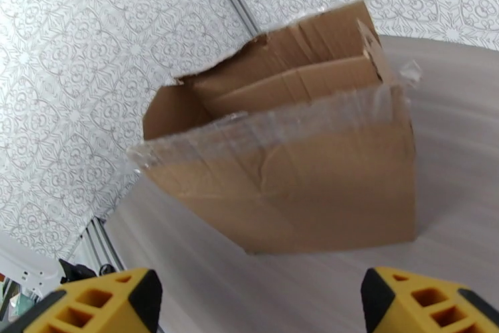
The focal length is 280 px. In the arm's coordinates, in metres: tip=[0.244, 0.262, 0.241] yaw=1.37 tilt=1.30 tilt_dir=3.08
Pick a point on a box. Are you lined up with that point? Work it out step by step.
Box: at (285, 144)
Going straight down, the gripper lands at: (368, 327)
Gap right in the picture ~ -0.004 m
Gap up in the picture ~ 0.100 m
Picture right, in the arm's axes = (cos(yaw), sin(yaw)) = (cos(1.37), sin(1.37)) = (0.199, 0.980)
Picture up, in the arm's axes = (-sin(yaw), cos(yaw)) = (-0.980, 0.199)
Move = gap right * picture right + gap up * picture up = -0.004 * (0.199, 0.980) + 0.100 * (-0.980, 0.199) = (-0.099, 0.016) m
New position = tip + move = (0.244, 0.262) + (-0.099, 0.016) = (0.145, 0.278) m
Distance to move = sqrt((-0.099)**2 + 0.016**2) = 0.100 m
Lined up (within 0.02 m)? 0.100 >= 0.02, so no
